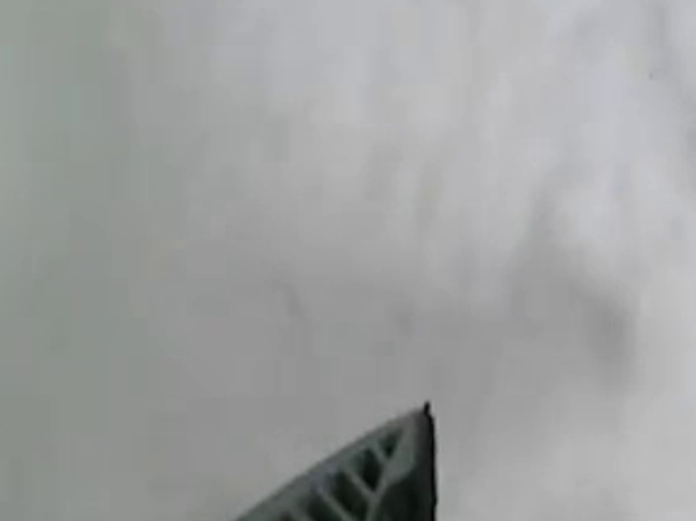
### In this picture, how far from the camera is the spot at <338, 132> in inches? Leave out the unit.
7.0

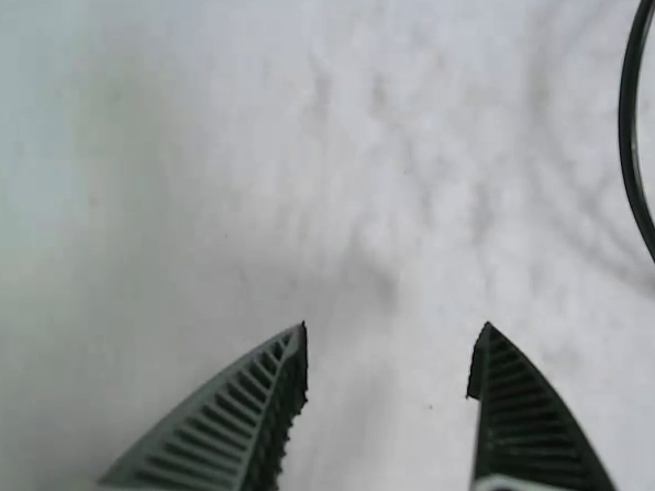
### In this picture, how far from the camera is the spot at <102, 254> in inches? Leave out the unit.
7.4

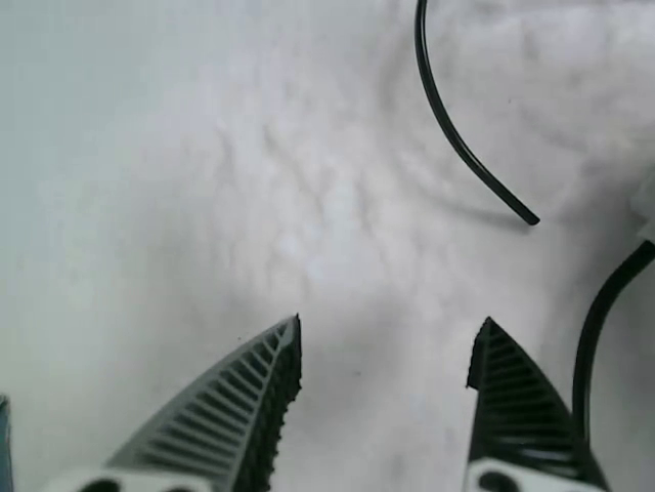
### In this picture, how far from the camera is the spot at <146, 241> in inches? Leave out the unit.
8.3

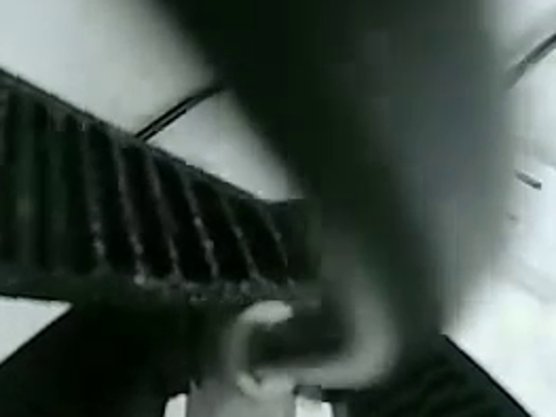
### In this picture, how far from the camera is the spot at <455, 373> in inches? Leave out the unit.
4.2

